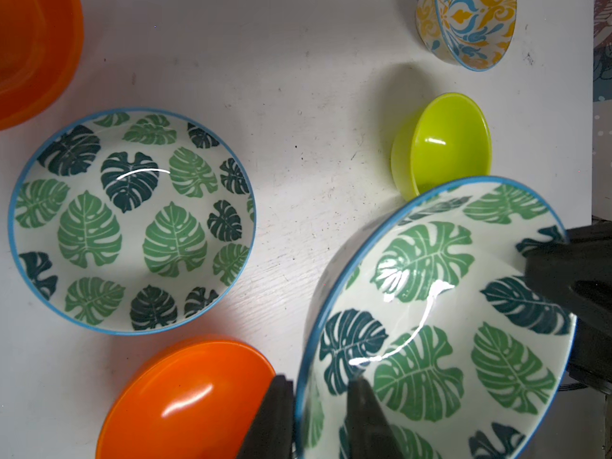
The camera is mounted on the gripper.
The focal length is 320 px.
Depth-wise, which is further back, the spot at (605, 449) or the held leaf bowl near (442, 326)? (Use "N/A" if it's out of view.)
the spot at (605, 449)
